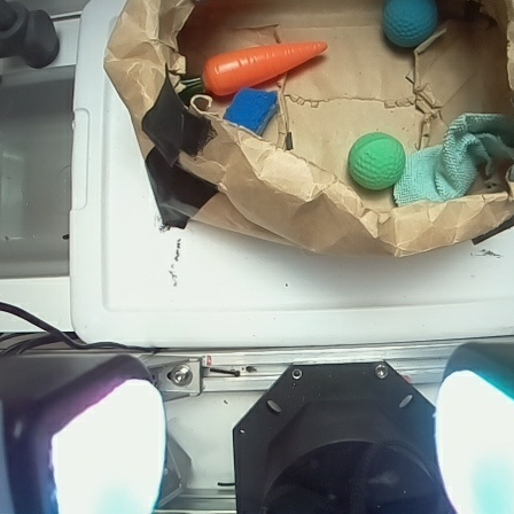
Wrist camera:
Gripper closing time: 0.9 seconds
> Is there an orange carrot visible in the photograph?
Yes, there is.
> How wide must the gripper open to fit around the green ball @ [376, 162]?
About 4.1 cm.
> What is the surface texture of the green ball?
The surface of the green ball is covered in small dimples or bumps.
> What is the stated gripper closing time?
0.9 seconds
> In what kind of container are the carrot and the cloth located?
A brown paper bag
